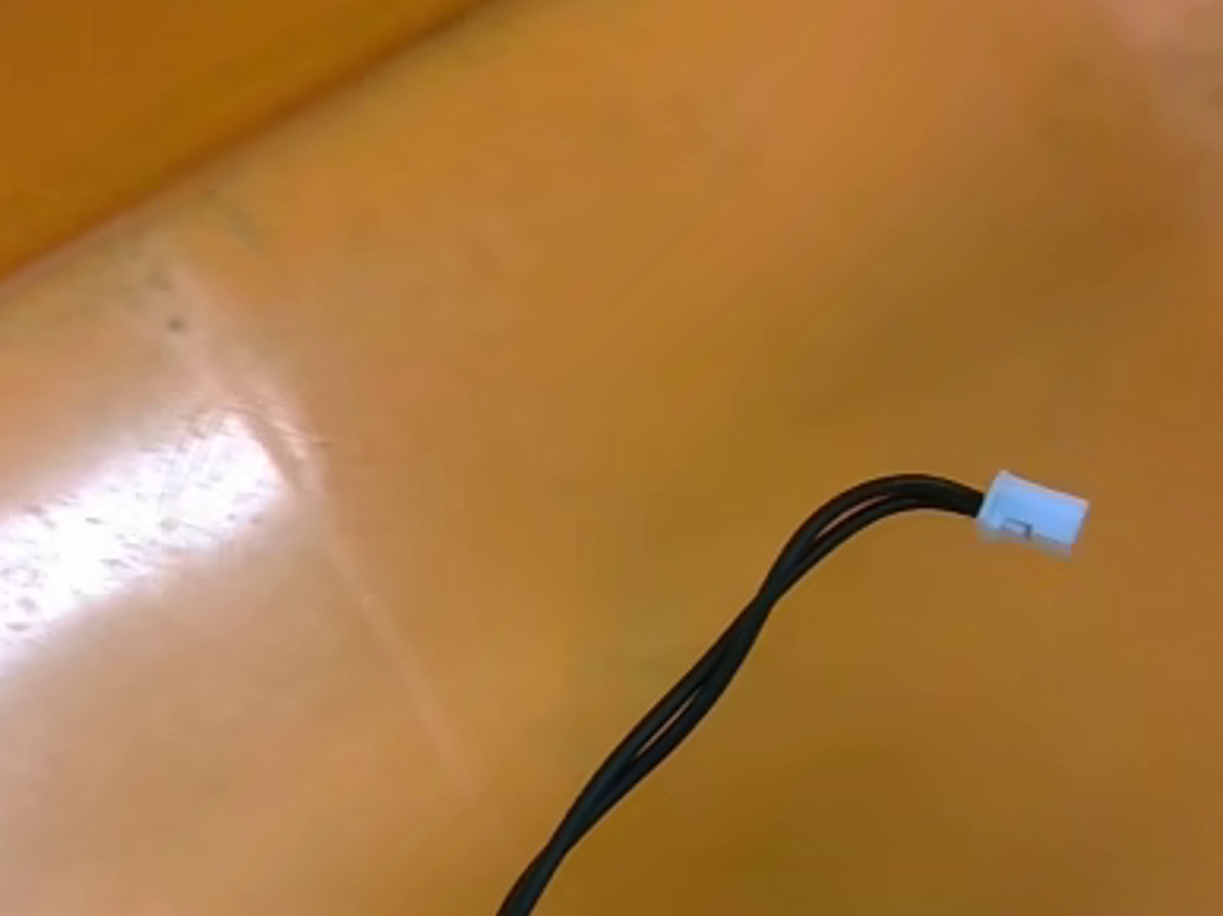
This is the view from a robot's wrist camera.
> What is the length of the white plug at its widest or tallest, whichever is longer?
1.3 cm
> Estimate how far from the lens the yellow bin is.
15.9 cm
